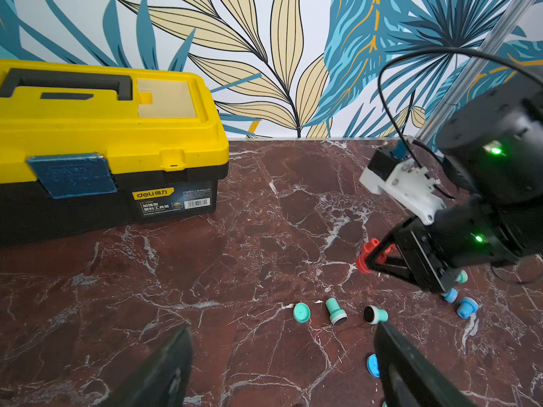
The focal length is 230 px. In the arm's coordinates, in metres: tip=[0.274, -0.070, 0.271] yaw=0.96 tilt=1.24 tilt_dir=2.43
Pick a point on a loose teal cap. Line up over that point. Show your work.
Loose teal cap: pixel (301, 312)
Going straight down, the gripper lands at: (228, 398)
Error right in the picture ~ 0.097 m
Error up in the picture ~ 0.101 m
Picture right, in the arm's axes = (cos(yaw), sin(yaw)) = (cos(0.96), sin(0.96)) = (0.574, 0.819)
Picture up, in the arm's axes = (-sin(yaw), cos(yaw)) = (-0.819, 0.574)
Move = error right * picture right + error up * picture up = 0.097 * (0.574, 0.819) + 0.101 * (-0.819, 0.574) = (-0.027, 0.137) m
Target = tip + move = (0.274, -0.070) + (-0.027, 0.137) = (0.247, 0.067) m
Length of the move = sqrt((-0.027)**2 + 0.137**2) = 0.140 m
Lined up to begin with (within 0.02 m)? 0.140 >= 0.02, so no
